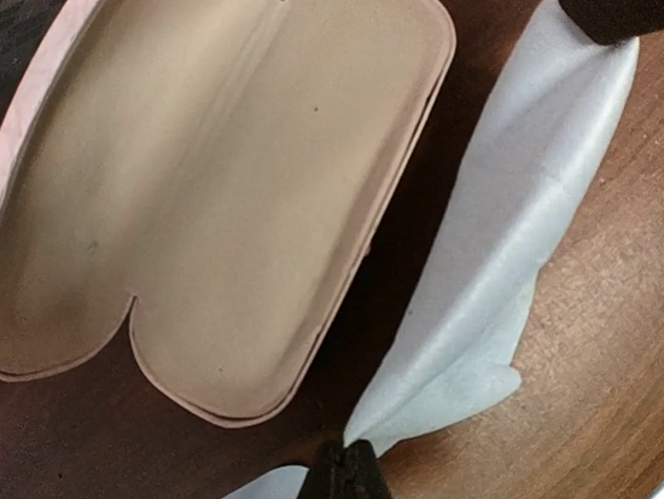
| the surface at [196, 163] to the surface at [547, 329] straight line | 13.0 cm |
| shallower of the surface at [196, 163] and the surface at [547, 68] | The surface at [547, 68] |
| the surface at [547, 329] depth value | 12.5 cm |
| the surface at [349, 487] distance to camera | 7.3 cm |
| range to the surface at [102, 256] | 11.4 cm |
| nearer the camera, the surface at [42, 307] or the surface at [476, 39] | The surface at [42, 307] |
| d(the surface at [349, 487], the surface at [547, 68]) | 10.4 cm |
